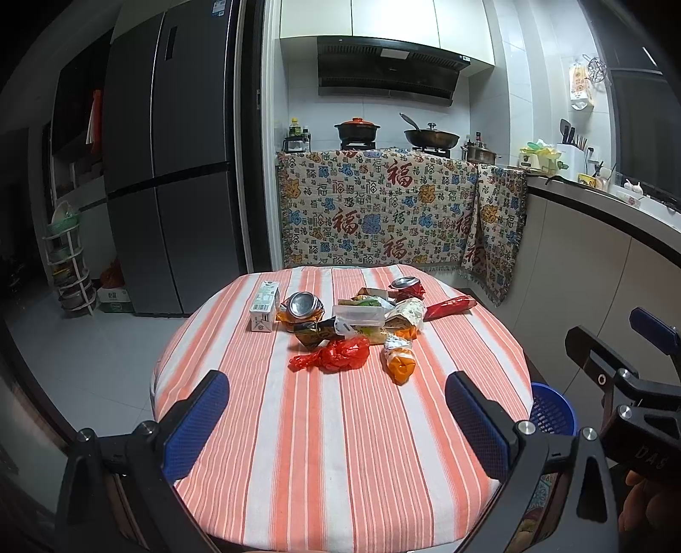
### The point at (382, 471) is how far from the camera in cm? Round it.
Around 20 centimetres

### camera to the point at (490, 289) distance pls
In cm, please. Round it.
Around 111 centimetres

### Taking depth into account, what's the distance between the point at (486, 266) and the point at (392, 285) in cm? Round it.
Around 87 centimetres

